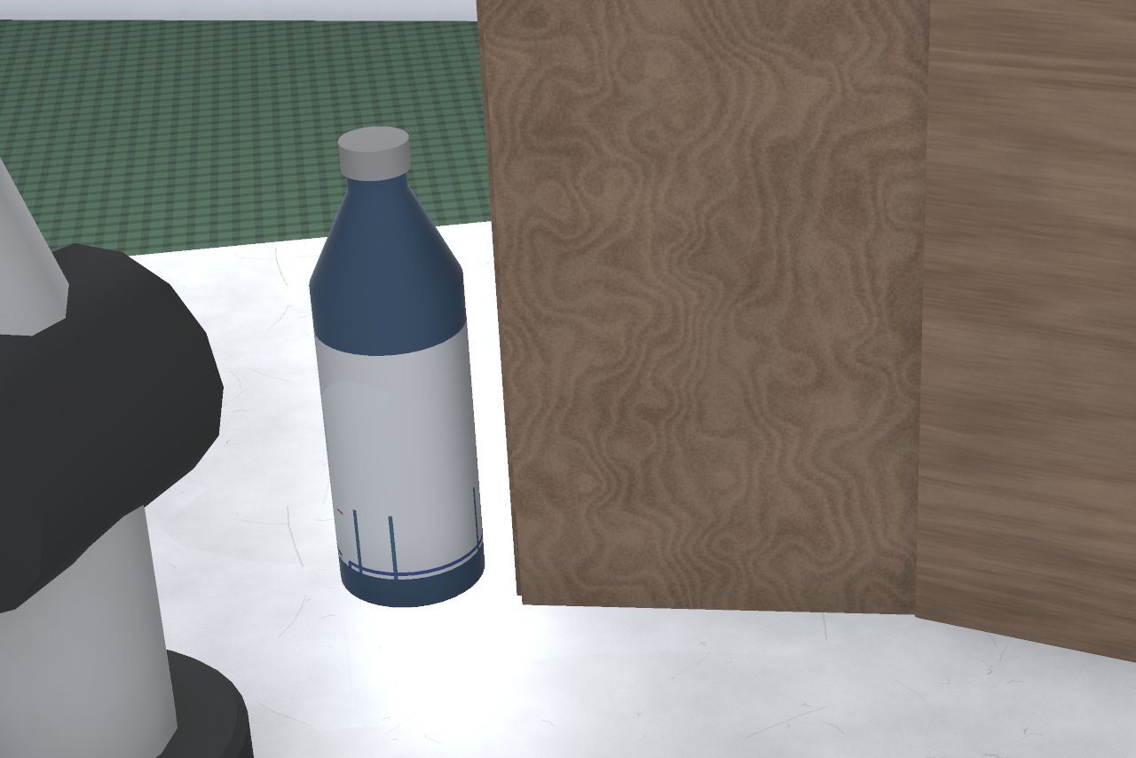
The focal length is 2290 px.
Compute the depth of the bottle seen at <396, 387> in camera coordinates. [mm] About 980 millimetres
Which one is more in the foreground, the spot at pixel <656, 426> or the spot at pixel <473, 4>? The spot at pixel <656, 426>
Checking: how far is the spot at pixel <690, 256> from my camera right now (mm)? About 940 millimetres
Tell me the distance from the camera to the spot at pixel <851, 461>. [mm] About 975 millimetres
